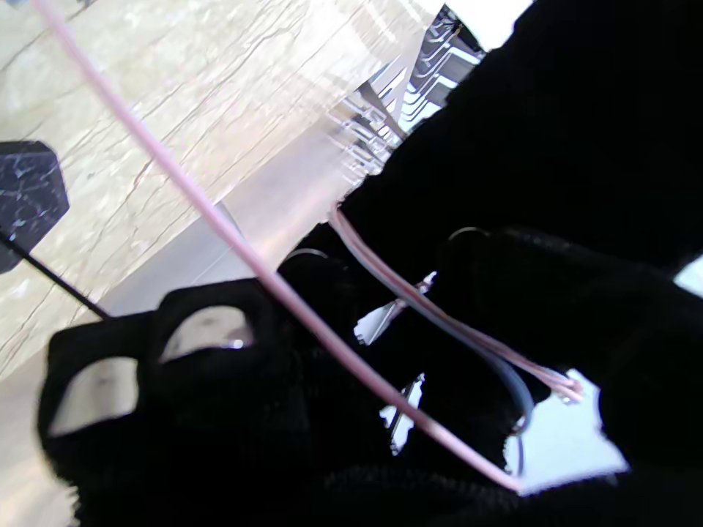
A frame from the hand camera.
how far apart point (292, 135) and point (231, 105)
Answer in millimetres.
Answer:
224 millimetres
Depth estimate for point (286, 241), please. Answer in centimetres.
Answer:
59.2 centimetres
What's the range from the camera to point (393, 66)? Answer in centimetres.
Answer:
94.7 centimetres
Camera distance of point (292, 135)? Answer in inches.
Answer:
22.6 inches
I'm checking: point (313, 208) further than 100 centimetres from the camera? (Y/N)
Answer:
N
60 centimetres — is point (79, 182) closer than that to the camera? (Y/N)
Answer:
Y
